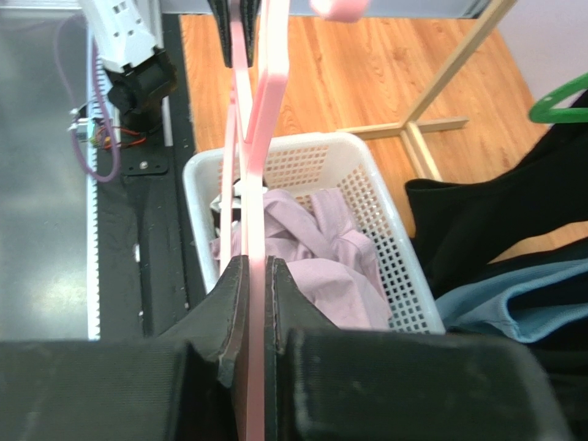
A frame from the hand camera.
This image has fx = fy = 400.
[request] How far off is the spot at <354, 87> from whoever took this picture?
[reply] 0.764 metres.
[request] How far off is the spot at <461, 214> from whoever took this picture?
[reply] 0.420 metres.
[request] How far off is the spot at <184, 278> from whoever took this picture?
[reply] 0.547 metres.
